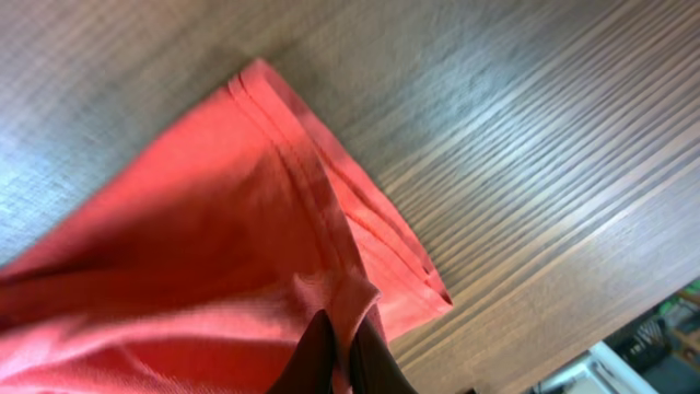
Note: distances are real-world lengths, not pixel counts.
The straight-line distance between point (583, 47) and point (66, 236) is 27.0 cm.
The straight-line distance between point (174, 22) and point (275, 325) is 14.1 cm.
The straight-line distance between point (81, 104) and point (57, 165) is 3.0 cm.
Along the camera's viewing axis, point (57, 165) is 14.9 cm out.
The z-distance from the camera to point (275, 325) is 17.6 cm.
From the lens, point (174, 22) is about 13.6 cm away.
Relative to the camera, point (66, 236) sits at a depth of 16.0 cm.
